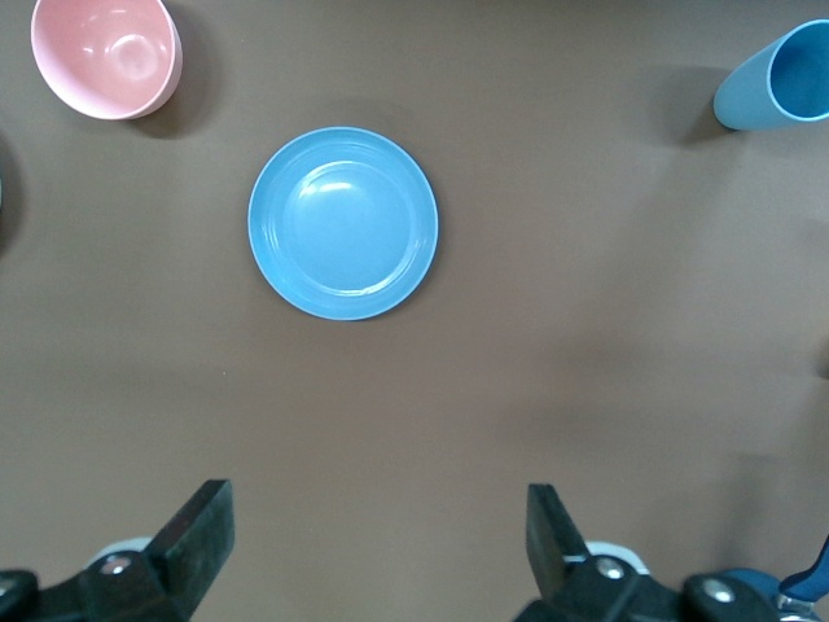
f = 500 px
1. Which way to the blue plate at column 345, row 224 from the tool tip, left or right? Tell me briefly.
Going by the photo, left.
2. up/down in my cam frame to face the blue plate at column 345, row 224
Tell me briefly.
Move the hand up.
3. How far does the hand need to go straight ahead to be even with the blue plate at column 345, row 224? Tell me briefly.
Still 0.394 metres.
